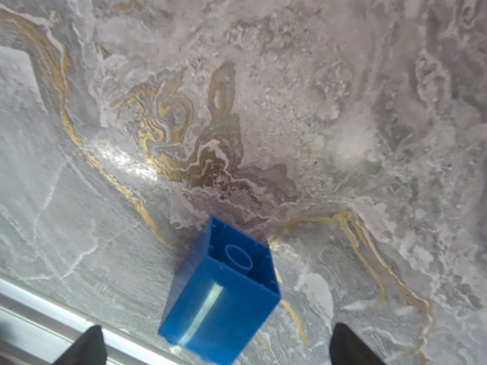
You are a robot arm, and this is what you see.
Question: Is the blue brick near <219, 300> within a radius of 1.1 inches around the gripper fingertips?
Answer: Yes

